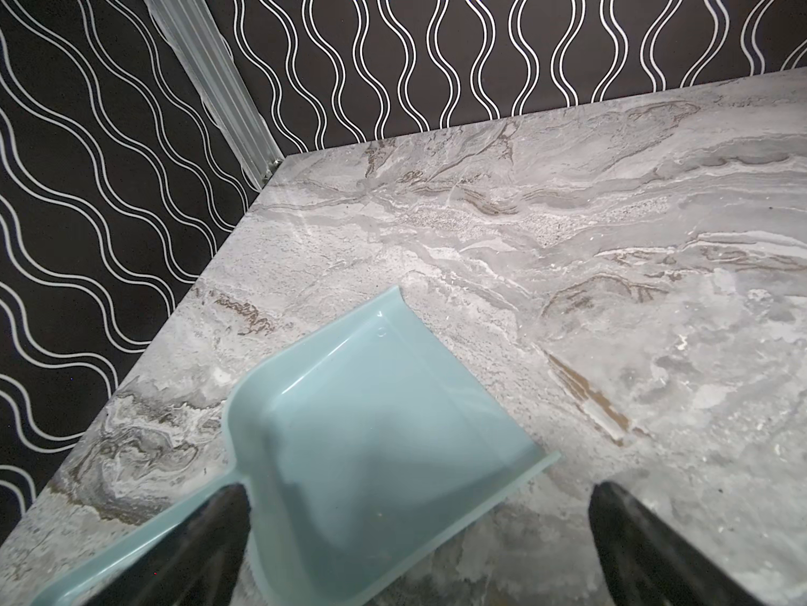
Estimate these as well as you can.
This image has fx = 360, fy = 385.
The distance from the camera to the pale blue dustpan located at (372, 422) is 18 centimeters.
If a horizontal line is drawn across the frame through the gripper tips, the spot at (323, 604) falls below it.
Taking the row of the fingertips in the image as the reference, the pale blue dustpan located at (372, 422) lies above it.
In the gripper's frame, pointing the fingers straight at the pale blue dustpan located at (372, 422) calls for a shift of 2 centimeters left and 5 centimeters down.
